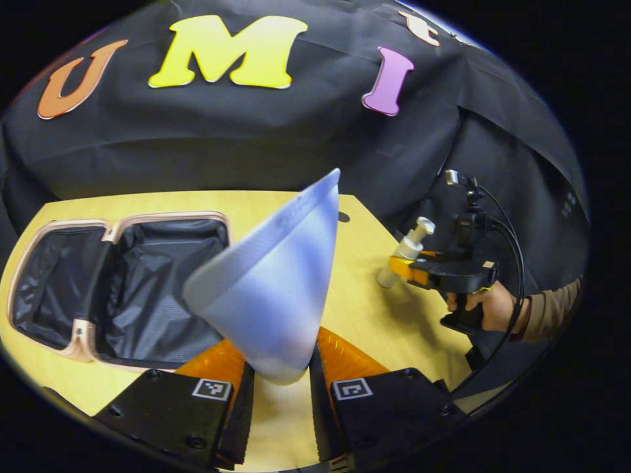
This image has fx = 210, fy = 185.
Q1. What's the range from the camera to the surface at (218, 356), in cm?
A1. roughly 8.6 cm

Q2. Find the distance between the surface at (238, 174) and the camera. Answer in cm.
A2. roughly 52.1 cm

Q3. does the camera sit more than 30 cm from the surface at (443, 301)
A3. yep

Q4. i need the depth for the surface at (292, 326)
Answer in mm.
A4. roughly 68 mm

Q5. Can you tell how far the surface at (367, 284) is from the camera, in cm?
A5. roughly 44.1 cm

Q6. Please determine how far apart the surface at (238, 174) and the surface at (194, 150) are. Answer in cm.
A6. roughly 14.8 cm

